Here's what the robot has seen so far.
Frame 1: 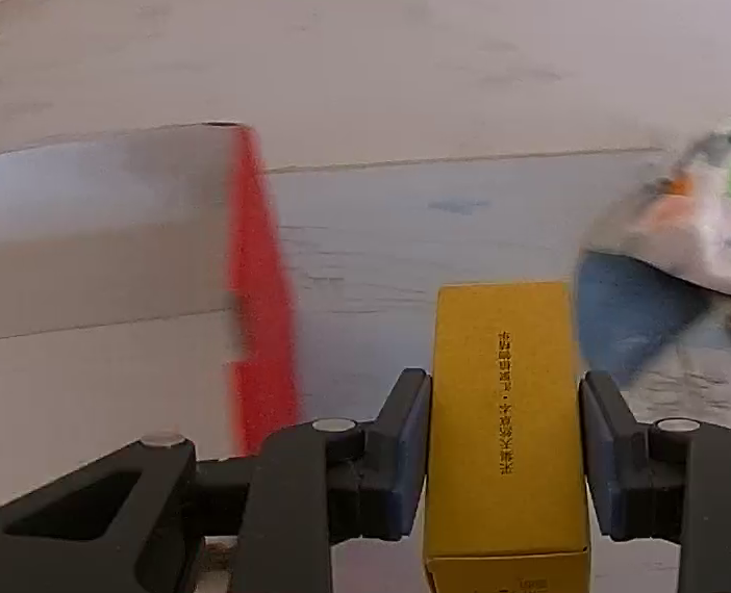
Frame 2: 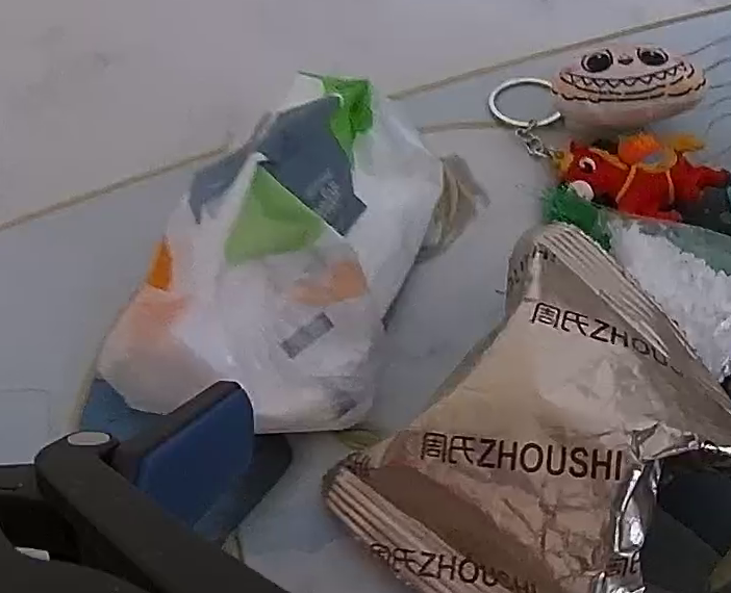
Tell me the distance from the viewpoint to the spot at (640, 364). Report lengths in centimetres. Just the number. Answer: 16.5
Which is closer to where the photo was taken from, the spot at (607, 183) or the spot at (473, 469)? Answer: spot at (473, 469)
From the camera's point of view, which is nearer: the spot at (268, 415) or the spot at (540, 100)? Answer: spot at (268, 415)
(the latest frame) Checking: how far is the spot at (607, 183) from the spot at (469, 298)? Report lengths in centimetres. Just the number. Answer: 6.0
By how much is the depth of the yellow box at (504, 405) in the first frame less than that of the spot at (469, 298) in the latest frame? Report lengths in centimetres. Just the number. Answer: 9.2
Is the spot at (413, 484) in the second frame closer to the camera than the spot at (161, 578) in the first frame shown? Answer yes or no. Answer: No.
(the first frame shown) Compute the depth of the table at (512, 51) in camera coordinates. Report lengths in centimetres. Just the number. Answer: 54.0
